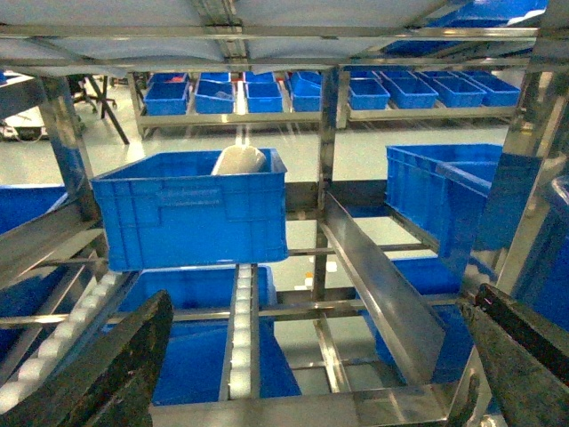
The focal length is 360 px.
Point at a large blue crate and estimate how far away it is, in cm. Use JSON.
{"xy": [172, 215], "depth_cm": 59.3}
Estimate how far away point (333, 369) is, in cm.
100.0
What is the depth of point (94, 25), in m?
0.37
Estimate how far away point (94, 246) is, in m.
0.94
